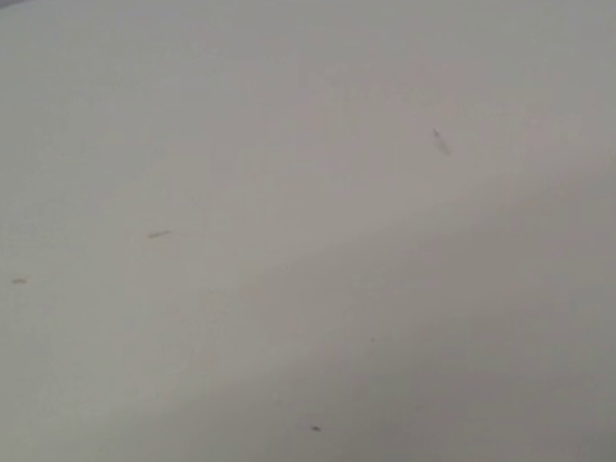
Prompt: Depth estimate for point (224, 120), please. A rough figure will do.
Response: ~12 in.

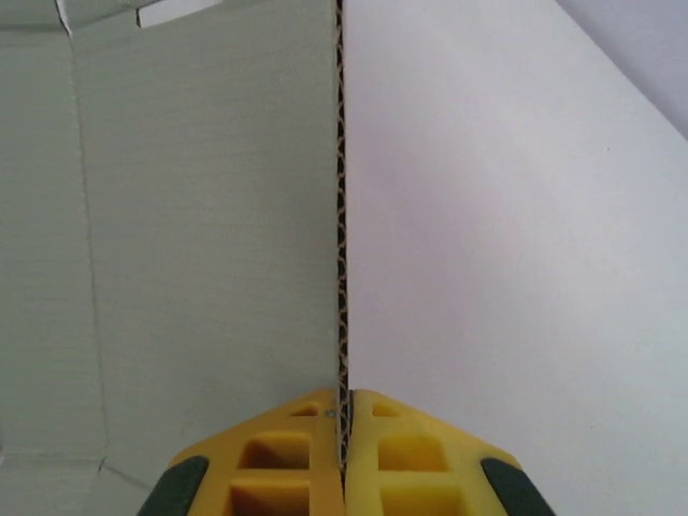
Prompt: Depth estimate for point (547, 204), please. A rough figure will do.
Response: ~12 in.

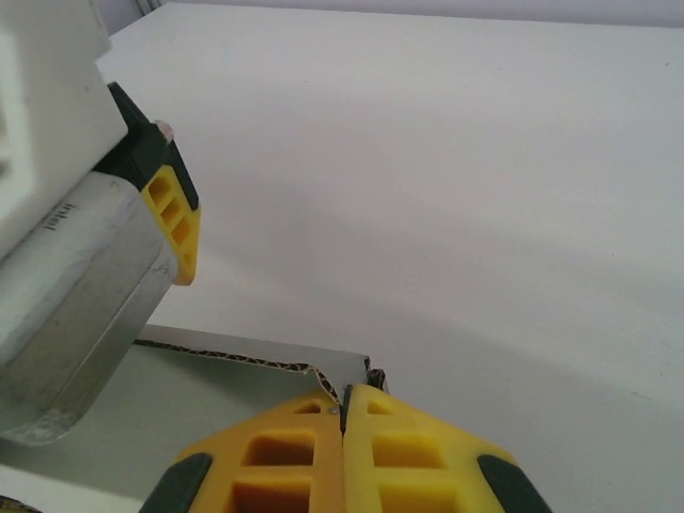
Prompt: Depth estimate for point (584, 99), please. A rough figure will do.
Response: ~14 in.

